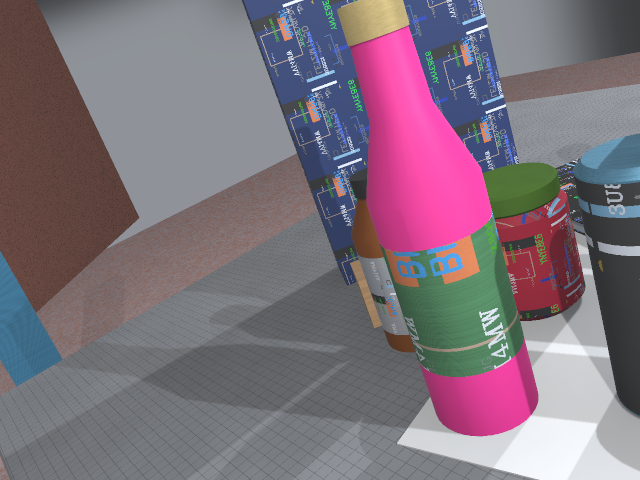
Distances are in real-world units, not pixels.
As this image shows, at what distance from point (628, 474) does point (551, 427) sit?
45mm

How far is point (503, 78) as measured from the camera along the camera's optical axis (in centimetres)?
555.0

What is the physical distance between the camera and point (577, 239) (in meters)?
0.48

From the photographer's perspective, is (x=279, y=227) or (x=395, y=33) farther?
(x=279, y=227)

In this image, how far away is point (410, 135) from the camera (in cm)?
26.5

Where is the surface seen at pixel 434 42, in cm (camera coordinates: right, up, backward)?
(9.9, 17.0, -49.2)

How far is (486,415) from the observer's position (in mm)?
305

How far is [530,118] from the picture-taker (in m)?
0.89

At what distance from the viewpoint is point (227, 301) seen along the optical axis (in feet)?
2.02

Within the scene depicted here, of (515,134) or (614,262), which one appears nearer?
(614,262)

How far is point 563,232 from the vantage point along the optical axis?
1.215 feet

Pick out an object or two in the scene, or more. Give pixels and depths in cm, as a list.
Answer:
- bottle (437, 234): 27.0 cm

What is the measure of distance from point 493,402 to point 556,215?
0.13 m

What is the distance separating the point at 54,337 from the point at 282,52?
9.818 ft

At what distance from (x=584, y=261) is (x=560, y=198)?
95mm

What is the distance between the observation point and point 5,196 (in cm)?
363.2

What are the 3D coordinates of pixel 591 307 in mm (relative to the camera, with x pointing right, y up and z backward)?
(183, -45, -385)

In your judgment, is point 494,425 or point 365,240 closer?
point 494,425
